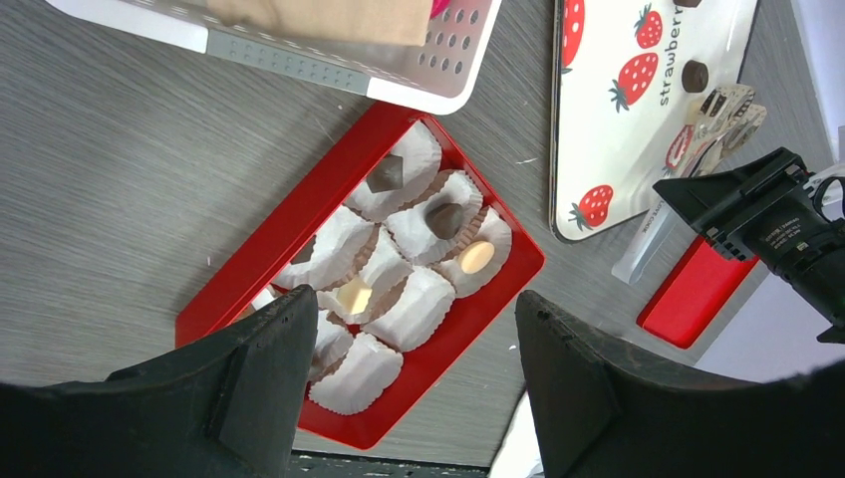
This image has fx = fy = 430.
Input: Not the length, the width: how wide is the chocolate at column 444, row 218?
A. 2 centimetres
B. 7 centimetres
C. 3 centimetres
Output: C.
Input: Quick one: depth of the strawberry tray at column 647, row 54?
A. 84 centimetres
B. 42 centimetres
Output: B.
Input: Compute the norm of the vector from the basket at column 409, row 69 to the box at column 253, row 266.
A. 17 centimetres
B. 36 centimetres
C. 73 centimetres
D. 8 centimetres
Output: A.
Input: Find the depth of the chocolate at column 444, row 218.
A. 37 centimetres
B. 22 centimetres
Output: A.
